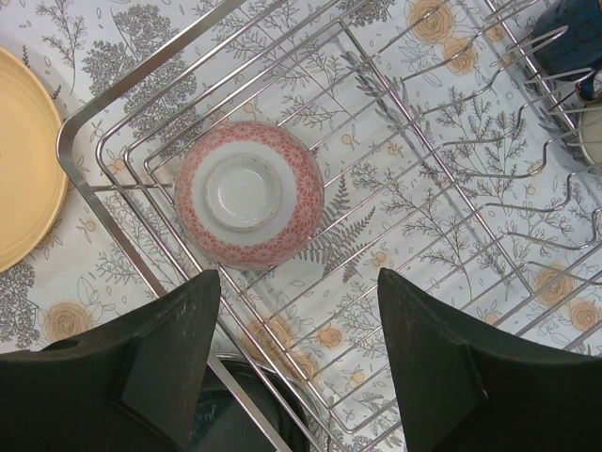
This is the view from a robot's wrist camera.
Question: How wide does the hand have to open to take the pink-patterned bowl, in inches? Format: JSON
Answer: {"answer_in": 4.1}

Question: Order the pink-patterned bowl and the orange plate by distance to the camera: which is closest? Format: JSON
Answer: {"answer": "pink-patterned bowl"}

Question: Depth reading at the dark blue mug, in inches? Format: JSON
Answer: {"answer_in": 10.4}

